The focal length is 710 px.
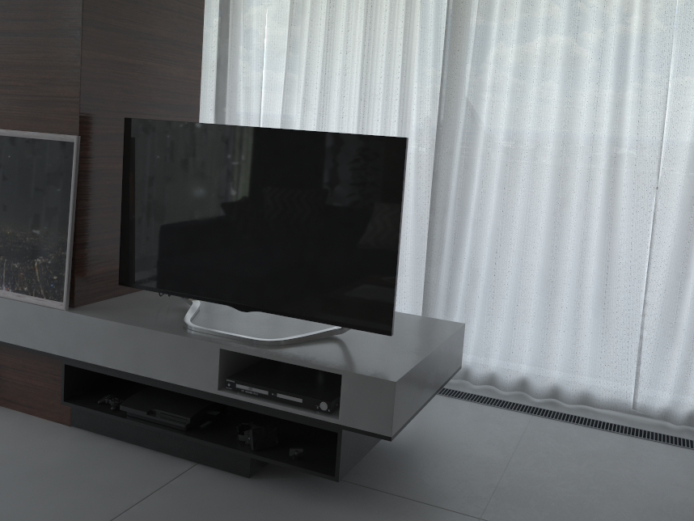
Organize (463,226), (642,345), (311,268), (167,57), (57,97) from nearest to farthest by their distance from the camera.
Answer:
(311,268) < (57,97) < (167,57) < (642,345) < (463,226)

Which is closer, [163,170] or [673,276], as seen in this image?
[163,170]

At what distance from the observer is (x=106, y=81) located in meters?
2.92

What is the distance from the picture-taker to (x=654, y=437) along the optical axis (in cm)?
339

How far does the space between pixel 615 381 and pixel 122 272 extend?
2.39m

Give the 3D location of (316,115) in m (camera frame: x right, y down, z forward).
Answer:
(-0.18, -0.84, 4.09)

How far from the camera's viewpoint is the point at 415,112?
3831mm

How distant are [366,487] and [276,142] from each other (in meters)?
1.32

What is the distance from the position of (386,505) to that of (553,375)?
1.46 metres

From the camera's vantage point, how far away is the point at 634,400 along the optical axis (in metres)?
3.52

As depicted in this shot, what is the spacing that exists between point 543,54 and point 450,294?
1.32m

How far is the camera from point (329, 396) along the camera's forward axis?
8.26 ft

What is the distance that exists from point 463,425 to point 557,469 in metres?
0.51

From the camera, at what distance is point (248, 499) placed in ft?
8.41

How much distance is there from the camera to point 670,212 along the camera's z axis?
3.36 metres

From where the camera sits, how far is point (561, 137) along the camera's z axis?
11.3 ft

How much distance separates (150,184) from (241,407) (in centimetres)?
98

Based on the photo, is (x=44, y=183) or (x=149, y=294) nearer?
(x=44, y=183)

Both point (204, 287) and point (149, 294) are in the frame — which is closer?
point (204, 287)

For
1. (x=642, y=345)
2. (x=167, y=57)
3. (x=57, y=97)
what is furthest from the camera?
(x=642, y=345)

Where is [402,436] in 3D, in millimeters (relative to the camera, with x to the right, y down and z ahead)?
(241, 761, 3165)

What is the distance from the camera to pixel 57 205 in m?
2.89

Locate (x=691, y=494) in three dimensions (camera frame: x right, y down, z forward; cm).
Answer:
(133, 90, 281)
